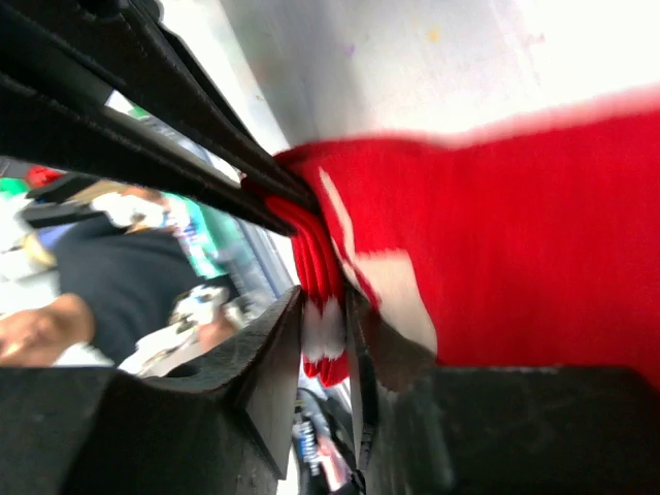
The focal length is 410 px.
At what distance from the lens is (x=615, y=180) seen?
45mm

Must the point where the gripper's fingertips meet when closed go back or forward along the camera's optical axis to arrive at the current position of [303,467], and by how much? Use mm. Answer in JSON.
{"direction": "forward", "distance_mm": 610}

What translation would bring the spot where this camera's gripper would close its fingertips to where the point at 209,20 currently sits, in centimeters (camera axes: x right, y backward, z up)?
(-4.7, -1.4, 11.0)

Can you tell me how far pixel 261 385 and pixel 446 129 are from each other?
0.061 m

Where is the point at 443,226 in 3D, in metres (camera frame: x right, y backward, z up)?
(0.019, -0.072, 0.003)

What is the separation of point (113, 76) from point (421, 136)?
6.6 cm

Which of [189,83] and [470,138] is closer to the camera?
[470,138]

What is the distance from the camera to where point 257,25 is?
0.400 feet

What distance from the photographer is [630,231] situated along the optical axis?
0.045m

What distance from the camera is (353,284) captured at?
0.424 feet

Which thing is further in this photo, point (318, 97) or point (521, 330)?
point (318, 97)

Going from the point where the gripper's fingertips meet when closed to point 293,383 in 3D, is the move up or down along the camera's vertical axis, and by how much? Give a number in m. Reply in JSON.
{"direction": "down", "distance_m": 0.027}

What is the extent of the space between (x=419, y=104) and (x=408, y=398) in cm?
5.2

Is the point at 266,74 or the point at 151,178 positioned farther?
the point at 266,74

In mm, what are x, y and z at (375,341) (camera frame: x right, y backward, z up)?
(9, -93, -22)

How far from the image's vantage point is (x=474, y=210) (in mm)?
65

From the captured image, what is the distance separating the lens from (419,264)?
82 mm

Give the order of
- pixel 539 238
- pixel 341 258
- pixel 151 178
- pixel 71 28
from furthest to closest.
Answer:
pixel 341 258 → pixel 151 178 → pixel 71 28 → pixel 539 238

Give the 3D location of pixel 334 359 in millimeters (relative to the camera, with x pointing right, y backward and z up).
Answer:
(-1, -150, -42)

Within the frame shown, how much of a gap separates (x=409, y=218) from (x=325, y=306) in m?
0.067

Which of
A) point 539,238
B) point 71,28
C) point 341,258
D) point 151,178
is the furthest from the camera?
point 341,258

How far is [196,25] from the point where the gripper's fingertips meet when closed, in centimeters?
13.9

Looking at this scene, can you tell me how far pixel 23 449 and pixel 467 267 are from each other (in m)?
0.062

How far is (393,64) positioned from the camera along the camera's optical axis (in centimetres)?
7.4

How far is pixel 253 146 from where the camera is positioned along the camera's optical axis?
114mm

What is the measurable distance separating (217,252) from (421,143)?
2.028 feet

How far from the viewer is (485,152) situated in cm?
6.2
